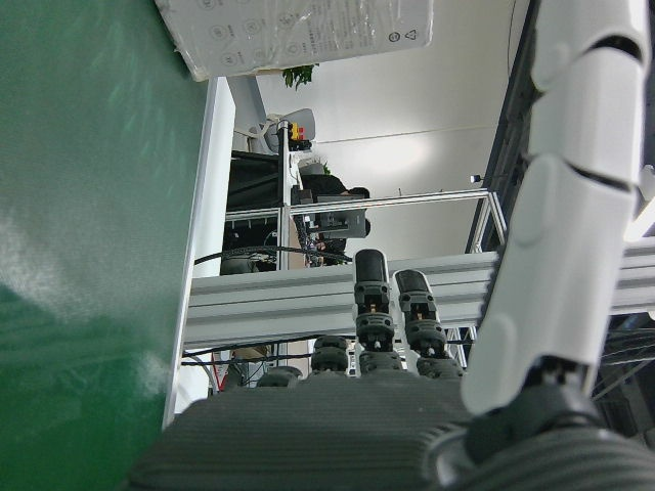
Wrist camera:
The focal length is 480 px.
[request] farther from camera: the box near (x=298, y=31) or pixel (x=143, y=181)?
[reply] the box near (x=298, y=31)
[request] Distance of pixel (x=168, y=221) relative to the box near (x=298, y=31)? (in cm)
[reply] about 14.9 cm
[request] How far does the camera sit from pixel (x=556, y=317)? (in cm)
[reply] about 6.8 cm
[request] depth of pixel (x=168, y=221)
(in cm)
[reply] about 26.8 cm
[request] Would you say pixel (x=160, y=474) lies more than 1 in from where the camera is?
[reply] yes
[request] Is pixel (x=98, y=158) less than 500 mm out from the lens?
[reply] yes
